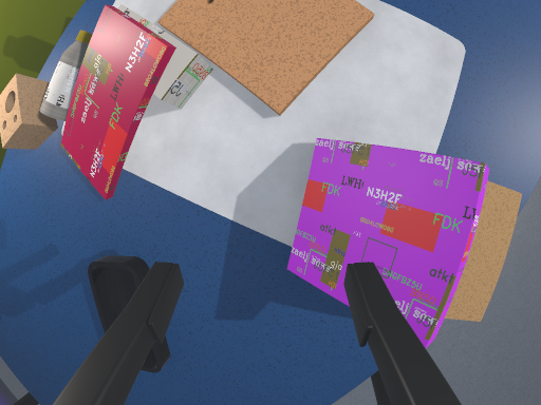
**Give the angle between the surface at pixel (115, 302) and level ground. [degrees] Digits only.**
1

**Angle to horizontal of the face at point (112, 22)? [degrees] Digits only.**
19

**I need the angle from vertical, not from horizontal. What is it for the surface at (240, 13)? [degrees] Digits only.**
90

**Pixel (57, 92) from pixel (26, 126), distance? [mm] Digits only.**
59

